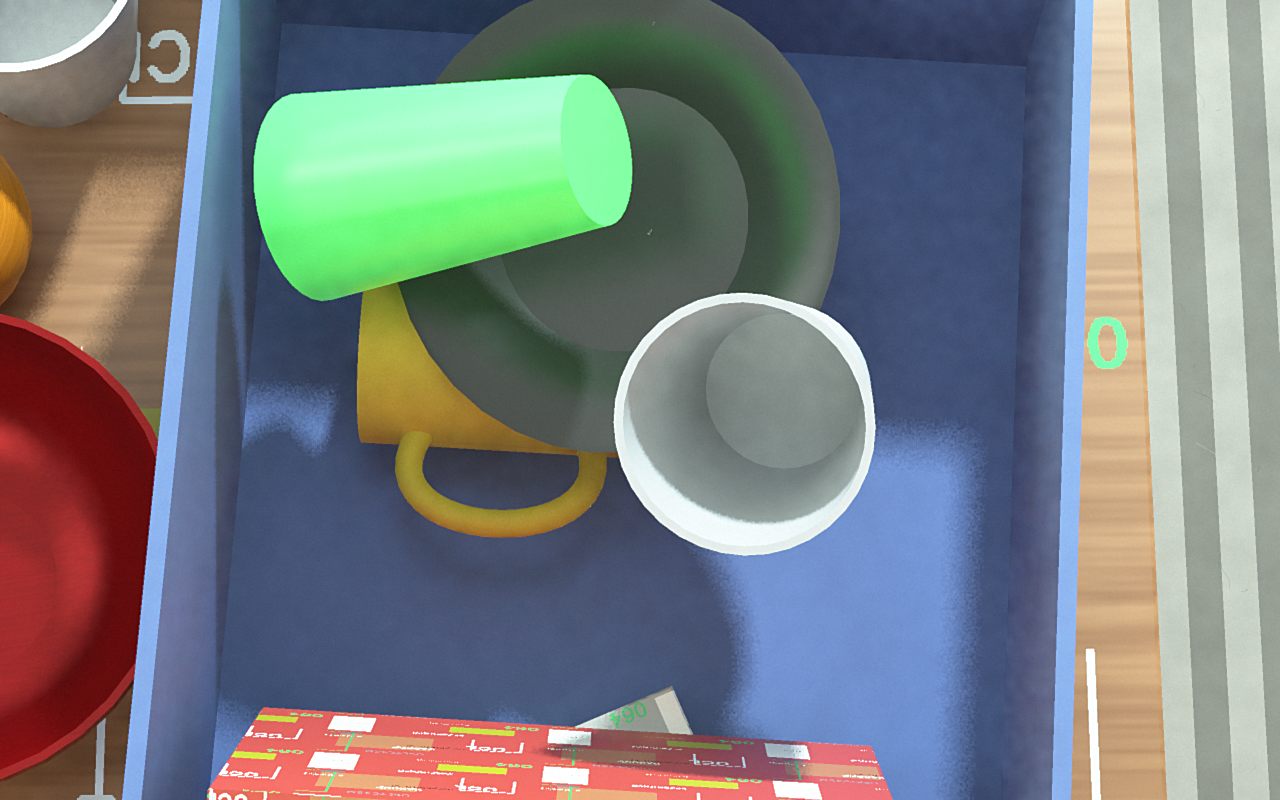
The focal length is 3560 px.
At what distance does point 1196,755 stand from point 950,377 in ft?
2.775

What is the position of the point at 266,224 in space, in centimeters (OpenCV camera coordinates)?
(-12.7, -6.0, 121.1)

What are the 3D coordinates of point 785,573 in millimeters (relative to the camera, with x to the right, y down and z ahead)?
(54, 64, 1319)

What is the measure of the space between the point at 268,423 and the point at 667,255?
0.592 ft

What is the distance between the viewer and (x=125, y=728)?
1.305 metres

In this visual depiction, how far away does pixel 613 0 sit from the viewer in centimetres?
124.8

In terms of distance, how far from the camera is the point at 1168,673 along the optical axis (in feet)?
7.022

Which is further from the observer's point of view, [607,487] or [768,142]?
[607,487]

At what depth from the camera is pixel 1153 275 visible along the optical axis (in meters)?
2.208

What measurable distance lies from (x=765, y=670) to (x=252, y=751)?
219 mm

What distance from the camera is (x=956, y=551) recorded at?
1.321 metres

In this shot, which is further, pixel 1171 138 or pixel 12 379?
pixel 1171 138

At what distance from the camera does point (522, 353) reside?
1.260 m

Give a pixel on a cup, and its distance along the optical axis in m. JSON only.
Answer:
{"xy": [434, 176], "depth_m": 1.187}

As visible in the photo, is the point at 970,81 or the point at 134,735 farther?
the point at 970,81

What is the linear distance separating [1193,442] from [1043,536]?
3.273 ft

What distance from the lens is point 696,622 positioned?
4.310 ft

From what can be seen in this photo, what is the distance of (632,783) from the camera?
1.164 m
